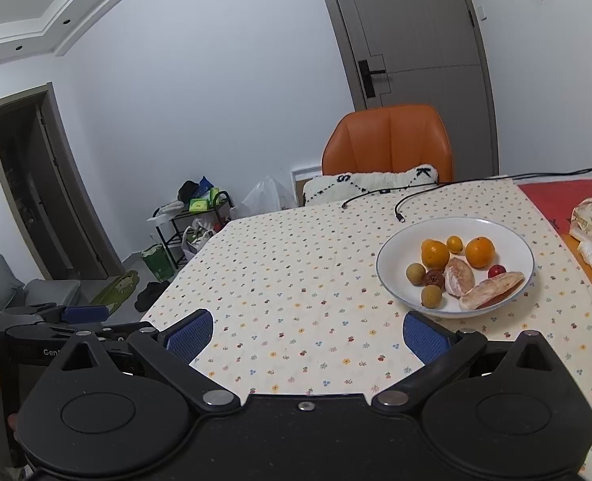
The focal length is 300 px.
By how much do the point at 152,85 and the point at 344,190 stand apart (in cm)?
179.2

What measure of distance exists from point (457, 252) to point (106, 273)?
3.14 m

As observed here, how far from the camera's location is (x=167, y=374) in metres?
0.06

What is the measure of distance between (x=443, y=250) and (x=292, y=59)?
1663 millimetres

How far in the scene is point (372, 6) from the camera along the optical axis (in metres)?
1.28

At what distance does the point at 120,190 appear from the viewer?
2347 mm

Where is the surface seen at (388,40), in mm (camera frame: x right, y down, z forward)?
(519, -1150, 1371)

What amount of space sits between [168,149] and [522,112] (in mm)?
2304

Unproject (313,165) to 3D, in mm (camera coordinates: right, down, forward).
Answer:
(111, -484, 1882)

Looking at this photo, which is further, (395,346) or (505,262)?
(505,262)

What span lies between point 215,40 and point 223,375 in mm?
1983

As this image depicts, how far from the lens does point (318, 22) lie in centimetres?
141.3

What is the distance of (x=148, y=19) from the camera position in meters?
1.54

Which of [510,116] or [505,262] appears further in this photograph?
[510,116]

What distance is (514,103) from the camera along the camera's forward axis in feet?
3.58

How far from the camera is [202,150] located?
199.2cm

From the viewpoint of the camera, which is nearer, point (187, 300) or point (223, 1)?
point (187, 300)

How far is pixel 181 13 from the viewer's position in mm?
1496

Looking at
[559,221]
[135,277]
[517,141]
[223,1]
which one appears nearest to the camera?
[559,221]

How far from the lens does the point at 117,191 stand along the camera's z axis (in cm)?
235.5

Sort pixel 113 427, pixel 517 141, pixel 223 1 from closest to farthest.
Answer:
pixel 113 427, pixel 517 141, pixel 223 1

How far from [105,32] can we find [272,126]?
1750 mm

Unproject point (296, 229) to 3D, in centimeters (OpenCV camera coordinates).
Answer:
(0.2, -2.2, 61.3)
